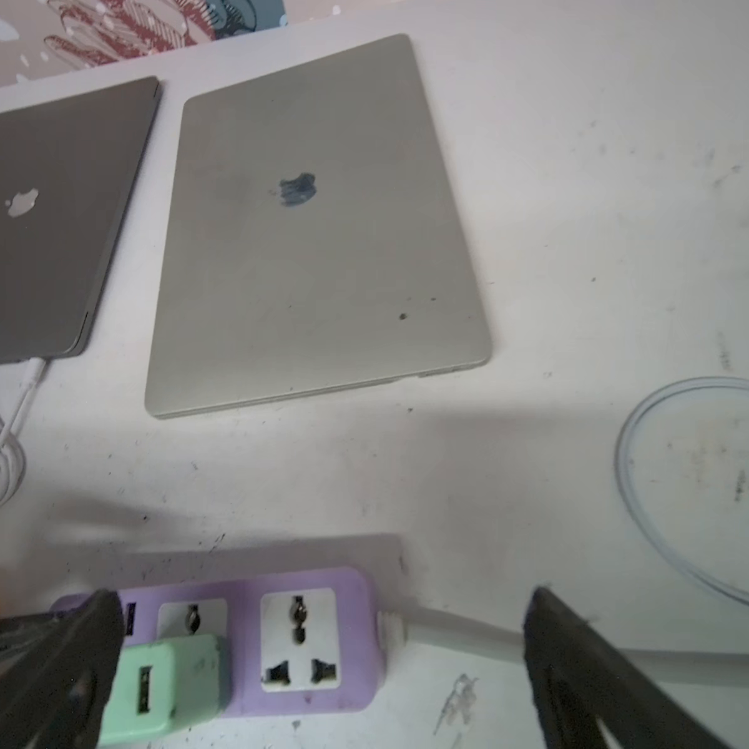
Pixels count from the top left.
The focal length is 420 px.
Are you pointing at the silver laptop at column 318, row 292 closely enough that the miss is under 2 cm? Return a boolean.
True
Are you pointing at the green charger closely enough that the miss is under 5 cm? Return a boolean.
False
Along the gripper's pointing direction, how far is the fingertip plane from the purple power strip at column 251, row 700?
3.5 cm.
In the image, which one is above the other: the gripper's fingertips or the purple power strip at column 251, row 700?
The gripper's fingertips.
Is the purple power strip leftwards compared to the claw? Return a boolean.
True
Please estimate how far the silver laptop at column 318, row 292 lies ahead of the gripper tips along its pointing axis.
20.3 cm.
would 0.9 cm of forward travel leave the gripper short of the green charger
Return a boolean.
True
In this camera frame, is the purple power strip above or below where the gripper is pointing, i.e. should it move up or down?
Down.
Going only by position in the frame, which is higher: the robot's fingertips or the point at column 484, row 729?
The robot's fingertips.
